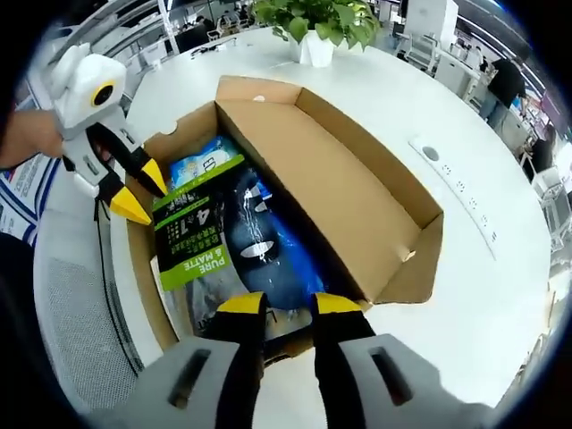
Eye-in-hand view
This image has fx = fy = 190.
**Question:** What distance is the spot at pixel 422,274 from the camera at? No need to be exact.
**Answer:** That's 99 millimetres.

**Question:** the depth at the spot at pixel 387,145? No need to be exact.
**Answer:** It's about 279 millimetres away.

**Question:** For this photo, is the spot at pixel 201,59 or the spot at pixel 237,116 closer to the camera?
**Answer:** That would be the spot at pixel 237,116.

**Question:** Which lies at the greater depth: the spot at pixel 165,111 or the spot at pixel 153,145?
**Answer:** Probably the spot at pixel 165,111.

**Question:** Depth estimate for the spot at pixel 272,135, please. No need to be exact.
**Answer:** Roughly 194 millimetres from the viewpoint.

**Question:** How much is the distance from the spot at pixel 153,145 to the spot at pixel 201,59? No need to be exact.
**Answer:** 840 millimetres or so.

